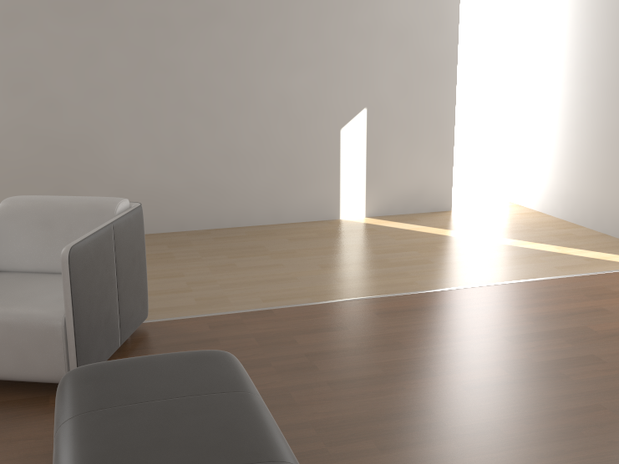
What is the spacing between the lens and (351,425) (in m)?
2.88

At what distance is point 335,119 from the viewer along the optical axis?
6110 millimetres

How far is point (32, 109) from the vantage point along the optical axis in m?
5.37

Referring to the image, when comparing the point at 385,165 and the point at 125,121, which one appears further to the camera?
the point at 385,165

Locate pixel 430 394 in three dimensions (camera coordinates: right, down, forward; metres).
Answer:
(0.51, 0.68, 3.14)

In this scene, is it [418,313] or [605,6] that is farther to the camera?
[605,6]

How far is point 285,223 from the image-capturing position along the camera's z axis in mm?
6184

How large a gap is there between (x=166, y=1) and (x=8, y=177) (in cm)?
176

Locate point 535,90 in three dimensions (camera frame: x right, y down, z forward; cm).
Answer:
(196, -123, 649)

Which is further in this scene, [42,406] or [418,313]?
[418,313]

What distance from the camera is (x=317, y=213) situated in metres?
6.25

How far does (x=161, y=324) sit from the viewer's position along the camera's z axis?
3.93m

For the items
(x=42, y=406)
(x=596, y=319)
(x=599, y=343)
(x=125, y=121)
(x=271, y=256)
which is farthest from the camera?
(x=125, y=121)

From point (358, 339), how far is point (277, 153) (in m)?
2.63

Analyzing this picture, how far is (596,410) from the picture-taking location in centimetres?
301

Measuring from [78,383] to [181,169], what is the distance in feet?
11.5

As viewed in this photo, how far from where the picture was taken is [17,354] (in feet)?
10.0

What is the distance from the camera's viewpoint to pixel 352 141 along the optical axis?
620cm

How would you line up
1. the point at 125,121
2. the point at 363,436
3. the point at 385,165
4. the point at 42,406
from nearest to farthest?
the point at 363,436 < the point at 42,406 < the point at 125,121 < the point at 385,165

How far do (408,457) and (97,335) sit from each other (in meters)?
1.43

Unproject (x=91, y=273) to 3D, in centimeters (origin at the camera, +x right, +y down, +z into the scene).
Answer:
(-93, 18, 312)

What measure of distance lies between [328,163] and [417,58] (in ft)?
3.76

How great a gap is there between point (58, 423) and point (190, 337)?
149 cm
